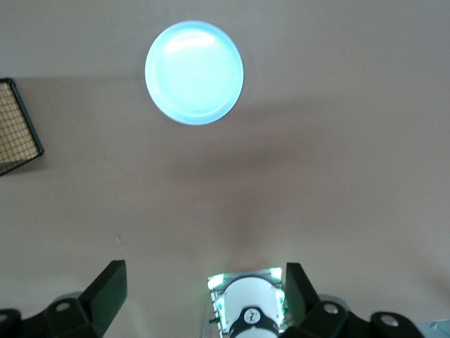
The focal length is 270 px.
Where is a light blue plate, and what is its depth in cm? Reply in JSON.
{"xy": [194, 70], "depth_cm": 52.6}
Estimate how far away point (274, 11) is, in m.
0.49
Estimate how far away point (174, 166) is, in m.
0.60
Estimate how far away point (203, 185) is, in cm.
62.2
